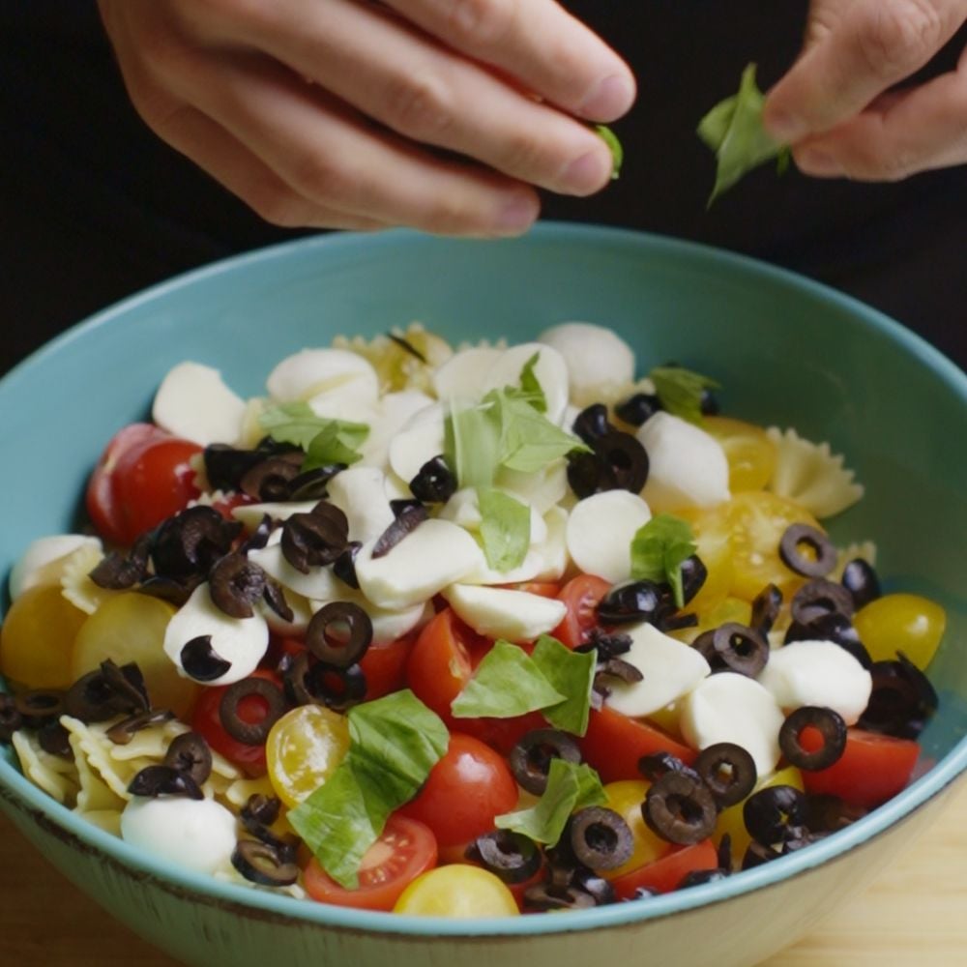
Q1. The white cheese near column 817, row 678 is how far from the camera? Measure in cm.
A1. about 49.1 cm

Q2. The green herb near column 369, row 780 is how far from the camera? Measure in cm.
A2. about 46.1 cm

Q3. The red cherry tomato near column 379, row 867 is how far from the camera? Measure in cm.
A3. about 45.2 cm

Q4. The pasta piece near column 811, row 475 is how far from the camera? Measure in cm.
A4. about 57.1 cm

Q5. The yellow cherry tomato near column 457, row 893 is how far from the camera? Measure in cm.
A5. about 43.9 cm

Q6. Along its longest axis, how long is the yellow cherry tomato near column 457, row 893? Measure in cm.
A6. about 2.3 cm

